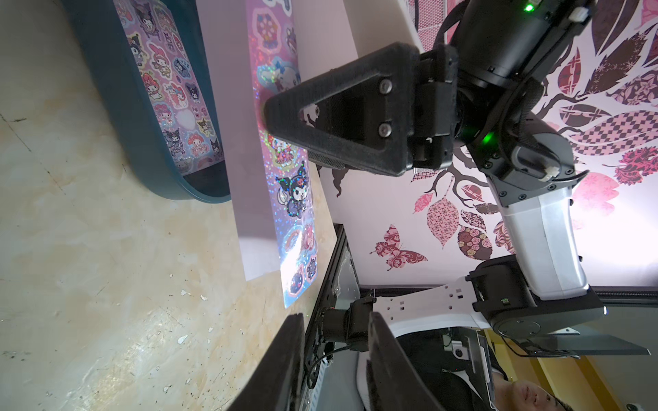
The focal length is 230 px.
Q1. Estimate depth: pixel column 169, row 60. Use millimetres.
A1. 249 millimetres

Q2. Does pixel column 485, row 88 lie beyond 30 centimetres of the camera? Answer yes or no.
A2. no

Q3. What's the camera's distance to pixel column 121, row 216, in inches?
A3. 7.9 inches

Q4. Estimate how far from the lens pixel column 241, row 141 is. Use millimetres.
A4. 112 millimetres

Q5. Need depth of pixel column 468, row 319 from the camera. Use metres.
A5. 0.354 metres

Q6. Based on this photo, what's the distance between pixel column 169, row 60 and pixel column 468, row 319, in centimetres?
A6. 51.1 centimetres

